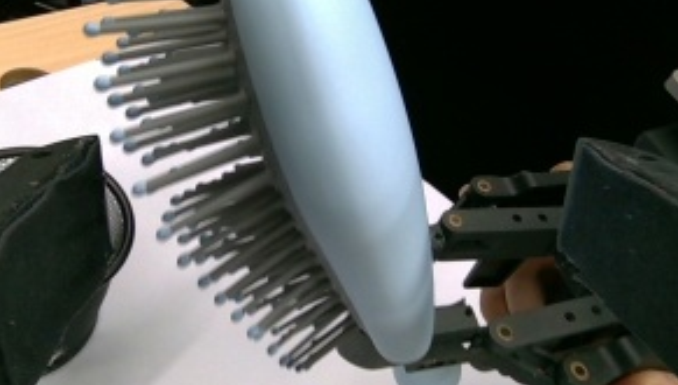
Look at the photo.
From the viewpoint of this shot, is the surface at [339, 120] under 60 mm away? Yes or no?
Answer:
No.
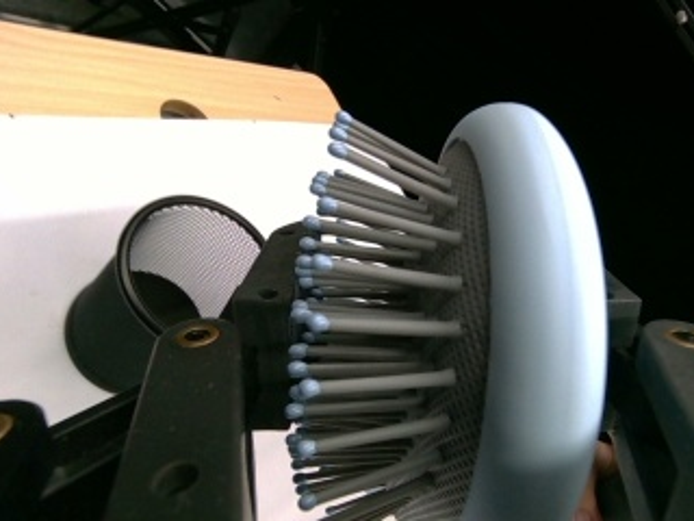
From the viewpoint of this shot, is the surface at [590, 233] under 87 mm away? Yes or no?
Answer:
Yes.
